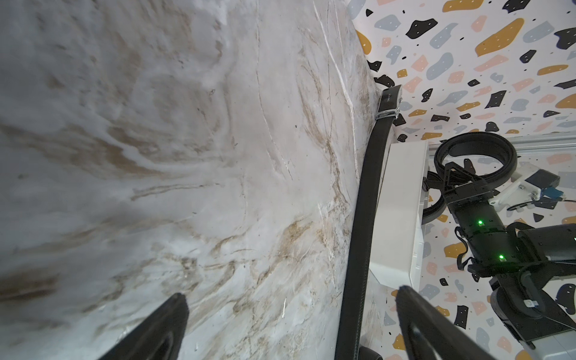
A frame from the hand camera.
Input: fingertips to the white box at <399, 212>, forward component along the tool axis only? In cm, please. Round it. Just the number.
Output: 29
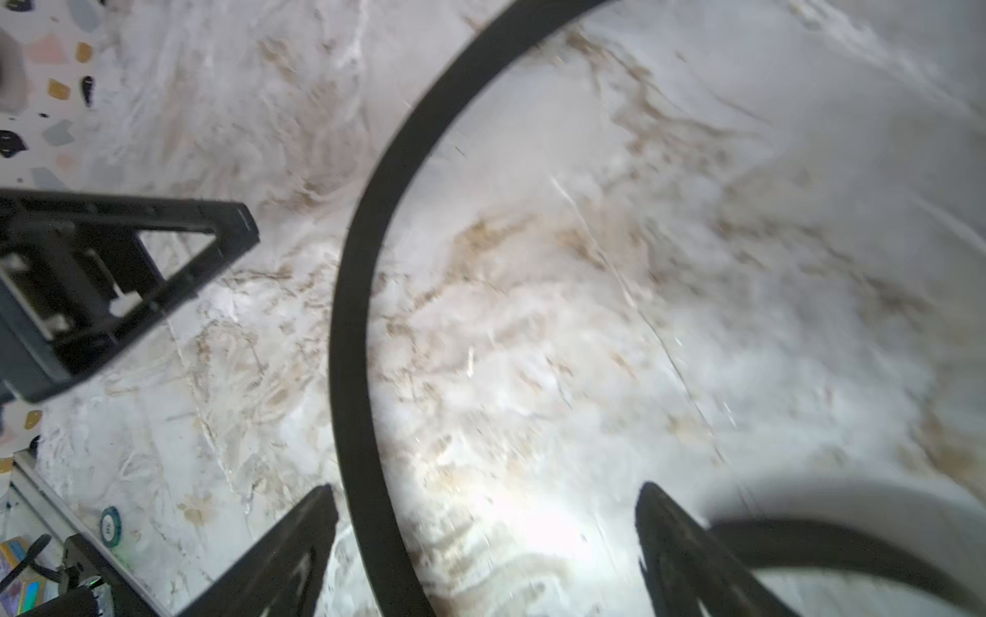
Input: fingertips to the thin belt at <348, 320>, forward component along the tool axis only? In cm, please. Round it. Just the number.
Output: 16
